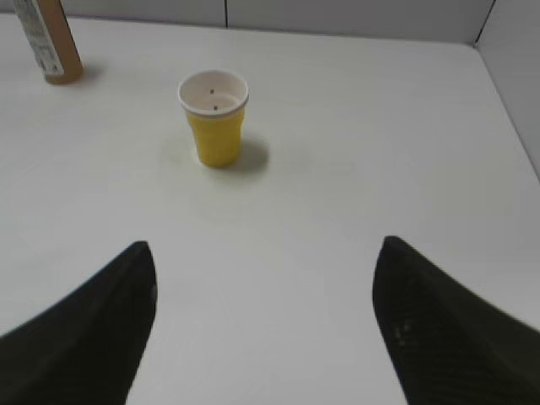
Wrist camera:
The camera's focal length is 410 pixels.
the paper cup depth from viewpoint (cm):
40.8
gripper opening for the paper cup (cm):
5.6
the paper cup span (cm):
10.3
